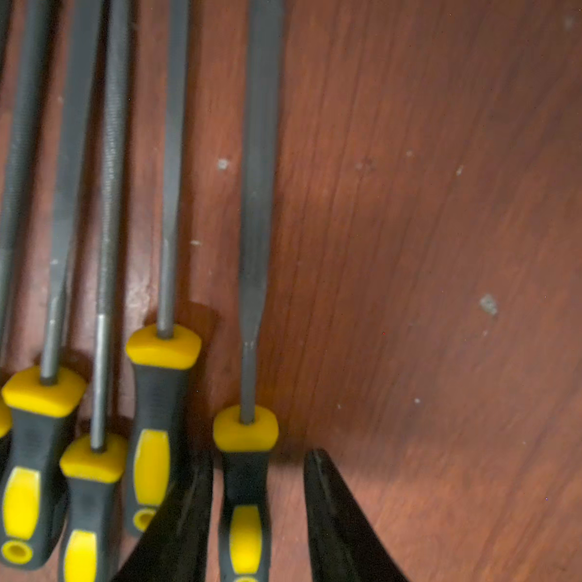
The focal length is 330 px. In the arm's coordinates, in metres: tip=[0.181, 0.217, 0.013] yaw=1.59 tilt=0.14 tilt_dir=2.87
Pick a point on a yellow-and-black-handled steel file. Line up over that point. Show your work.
Yellow-and-black-handled steel file: at (245, 429)
Going straight down, the gripper lands at: (266, 473)
Error right in the image ~ -0.006 m
Error up in the image ~ 0.018 m
Image right, in the arm's axes = (cos(yaw), sin(yaw)) = (cos(1.59), sin(1.59)) = (-0.019, 1.000)
Image up, in the arm's axes = (-sin(yaw), cos(yaw)) = (-1.000, -0.019)
Move = error right * image right + error up * image up = -0.006 * (-0.019, 1.000) + 0.018 * (-1.000, -0.019) = (-0.018, -0.006) m
Goal = tip + move = (0.181, 0.217) + (-0.018, -0.006) = (0.163, 0.211) m
Length of the move = sqrt((-0.018)**2 + (-0.006)**2) = 0.019 m
Lined up before moving (within 0.02 m)? 0.019 < 0.02, so yes
